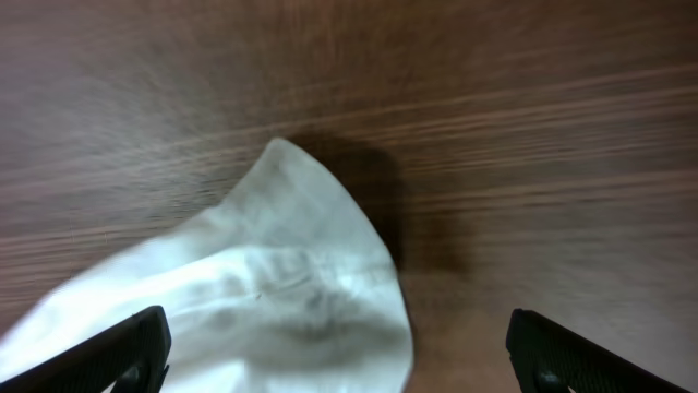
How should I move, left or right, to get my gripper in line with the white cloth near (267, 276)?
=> Left.
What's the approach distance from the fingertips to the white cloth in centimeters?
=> 2.6 cm.
